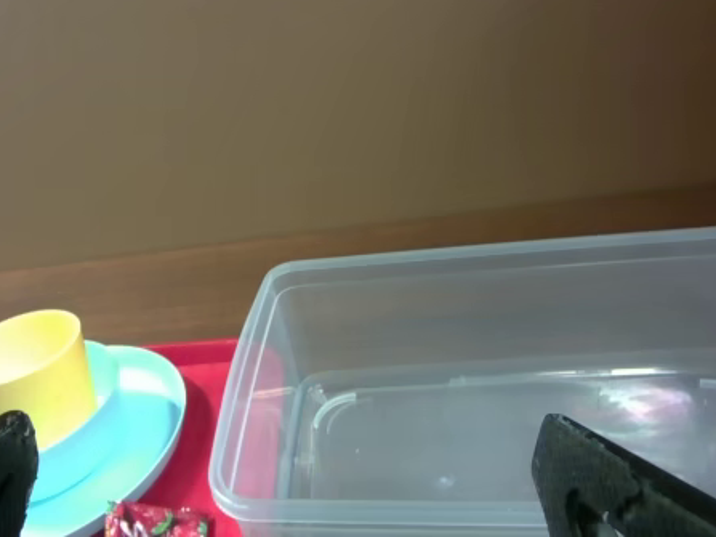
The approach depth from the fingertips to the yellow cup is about 18.3 cm.
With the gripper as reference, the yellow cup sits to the left.
